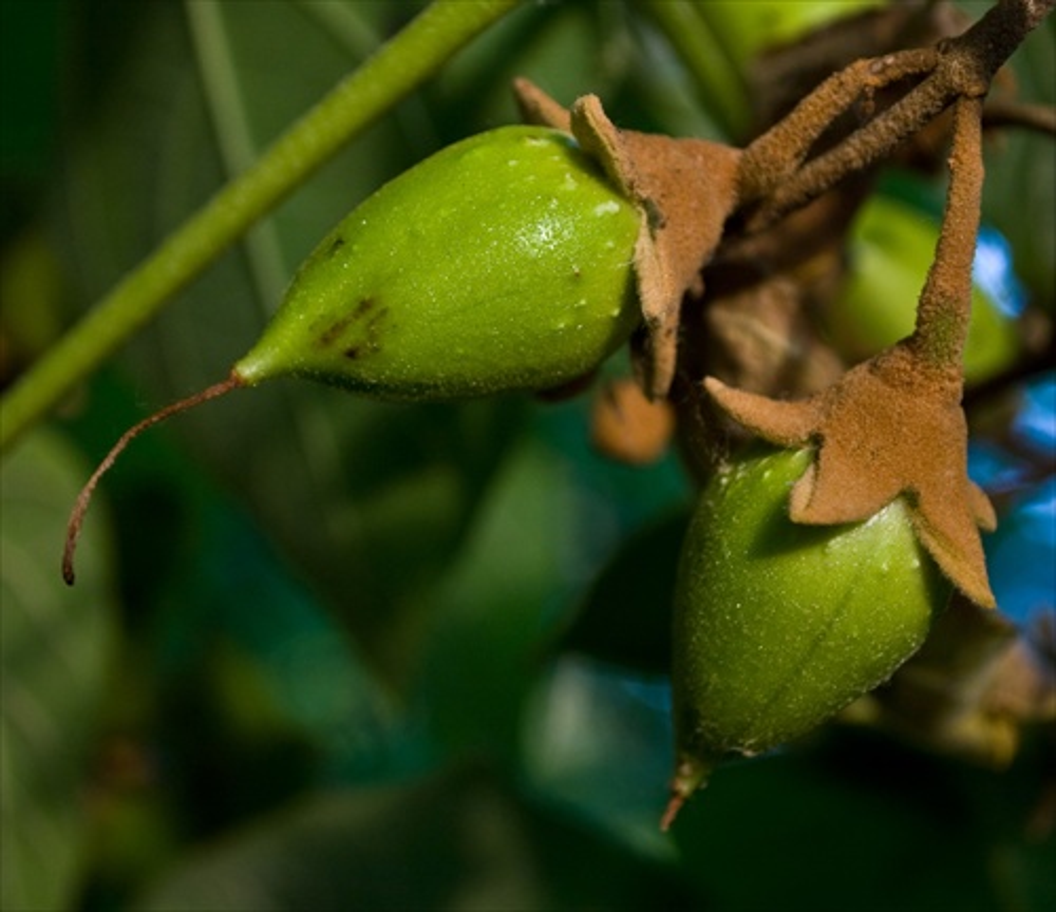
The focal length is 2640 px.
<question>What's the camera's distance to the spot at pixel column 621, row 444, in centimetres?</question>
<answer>27.8</answer>
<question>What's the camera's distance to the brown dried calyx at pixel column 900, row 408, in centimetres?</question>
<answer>21.1</answer>
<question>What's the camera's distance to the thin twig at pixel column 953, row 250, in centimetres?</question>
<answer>20.4</answer>
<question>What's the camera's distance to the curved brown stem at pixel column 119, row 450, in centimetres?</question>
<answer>21.1</answer>
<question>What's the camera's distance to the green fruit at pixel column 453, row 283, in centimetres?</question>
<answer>20.7</answer>
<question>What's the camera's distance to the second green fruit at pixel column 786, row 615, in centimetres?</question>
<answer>20.9</answer>
